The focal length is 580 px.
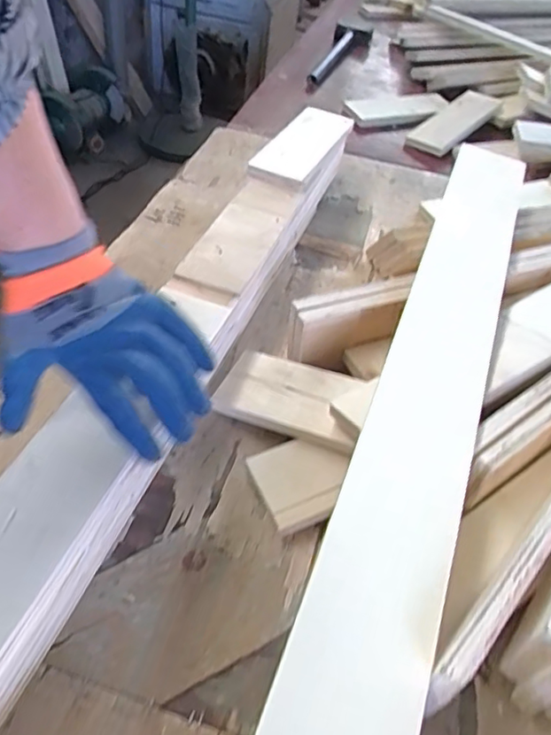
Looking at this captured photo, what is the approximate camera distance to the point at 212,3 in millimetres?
2348

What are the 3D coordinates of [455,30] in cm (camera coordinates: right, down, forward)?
(33.0, -61.7, 107.0)

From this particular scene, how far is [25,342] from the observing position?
0.394m

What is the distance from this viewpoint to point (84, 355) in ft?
1.265

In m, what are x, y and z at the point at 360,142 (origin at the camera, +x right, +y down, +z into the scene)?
(0.135, -0.360, 0.933)

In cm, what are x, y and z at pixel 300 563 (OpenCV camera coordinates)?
(1.9, 14.8, 44.1)

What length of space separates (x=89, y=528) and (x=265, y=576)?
13.5cm

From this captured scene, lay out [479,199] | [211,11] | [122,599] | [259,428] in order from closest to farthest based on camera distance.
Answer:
[122,599] < [259,428] < [479,199] < [211,11]

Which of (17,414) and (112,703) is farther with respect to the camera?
(17,414)

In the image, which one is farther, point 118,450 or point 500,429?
point 500,429

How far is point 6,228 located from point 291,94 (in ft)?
2.711

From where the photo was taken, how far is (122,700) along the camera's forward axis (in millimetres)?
368

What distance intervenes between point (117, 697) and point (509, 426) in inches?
13.20

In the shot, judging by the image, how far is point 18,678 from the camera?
348 mm

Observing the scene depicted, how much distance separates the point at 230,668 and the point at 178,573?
2.96 inches

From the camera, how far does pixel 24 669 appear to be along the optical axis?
35.2 cm

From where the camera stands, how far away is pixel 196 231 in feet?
2.423

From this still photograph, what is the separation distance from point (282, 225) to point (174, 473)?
0.292 meters

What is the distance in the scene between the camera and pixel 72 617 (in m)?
0.401

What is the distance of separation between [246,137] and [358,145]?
177mm

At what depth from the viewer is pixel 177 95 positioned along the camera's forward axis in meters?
2.524

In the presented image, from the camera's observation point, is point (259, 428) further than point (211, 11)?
No

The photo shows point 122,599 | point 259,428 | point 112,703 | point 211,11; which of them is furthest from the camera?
point 211,11
